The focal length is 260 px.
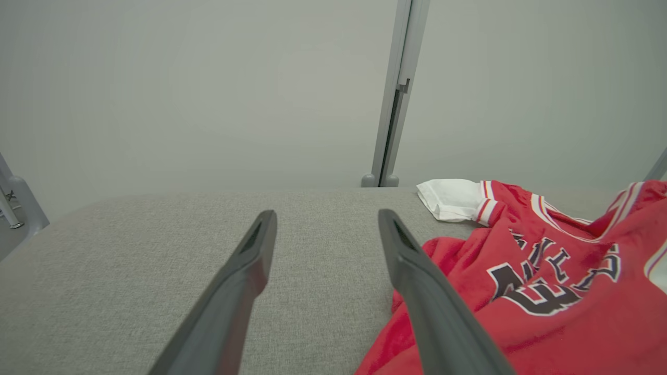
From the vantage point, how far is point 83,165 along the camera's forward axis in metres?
0.644

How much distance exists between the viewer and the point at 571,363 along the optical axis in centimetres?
15.3

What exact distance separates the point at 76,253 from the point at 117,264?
0.064 metres

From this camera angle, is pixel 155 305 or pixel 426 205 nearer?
pixel 155 305

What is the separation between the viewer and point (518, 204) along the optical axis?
35.4 centimetres

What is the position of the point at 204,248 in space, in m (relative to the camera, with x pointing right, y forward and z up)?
(-0.140, 0.271, -0.053)

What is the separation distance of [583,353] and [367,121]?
2.029ft

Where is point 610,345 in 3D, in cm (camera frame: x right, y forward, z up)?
(18.8, 16.0, -10.0)

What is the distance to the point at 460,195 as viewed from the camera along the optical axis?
1.194 ft

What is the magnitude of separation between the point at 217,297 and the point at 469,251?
0.741 ft

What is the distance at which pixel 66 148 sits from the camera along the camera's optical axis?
615 millimetres

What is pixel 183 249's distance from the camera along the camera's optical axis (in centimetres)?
26.7

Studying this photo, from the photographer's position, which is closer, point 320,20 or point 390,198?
point 390,198

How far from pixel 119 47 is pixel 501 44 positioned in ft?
2.934

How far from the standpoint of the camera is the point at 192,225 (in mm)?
309

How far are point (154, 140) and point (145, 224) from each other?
0.441 metres

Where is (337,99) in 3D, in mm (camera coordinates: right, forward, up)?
(7, 646, 254)

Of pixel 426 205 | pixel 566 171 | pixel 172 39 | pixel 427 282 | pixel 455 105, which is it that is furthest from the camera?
pixel 566 171

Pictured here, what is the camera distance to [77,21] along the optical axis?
0.489 metres

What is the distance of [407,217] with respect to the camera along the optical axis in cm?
34.4

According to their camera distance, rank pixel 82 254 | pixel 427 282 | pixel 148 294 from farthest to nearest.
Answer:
pixel 82 254, pixel 148 294, pixel 427 282

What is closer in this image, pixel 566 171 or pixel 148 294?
pixel 148 294

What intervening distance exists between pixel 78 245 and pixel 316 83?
0.543 meters
